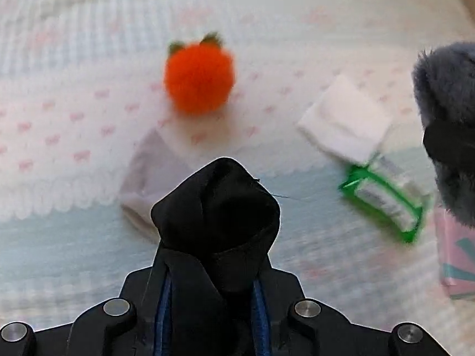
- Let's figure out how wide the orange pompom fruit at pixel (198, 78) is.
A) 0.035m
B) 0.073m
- B) 0.073m
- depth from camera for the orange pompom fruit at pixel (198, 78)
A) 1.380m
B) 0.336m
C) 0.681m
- B) 0.336m
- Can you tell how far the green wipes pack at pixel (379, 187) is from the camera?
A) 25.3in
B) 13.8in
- B) 13.8in
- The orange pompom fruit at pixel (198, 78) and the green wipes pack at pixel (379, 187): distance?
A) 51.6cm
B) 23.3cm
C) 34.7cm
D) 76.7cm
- B) 23.3cm
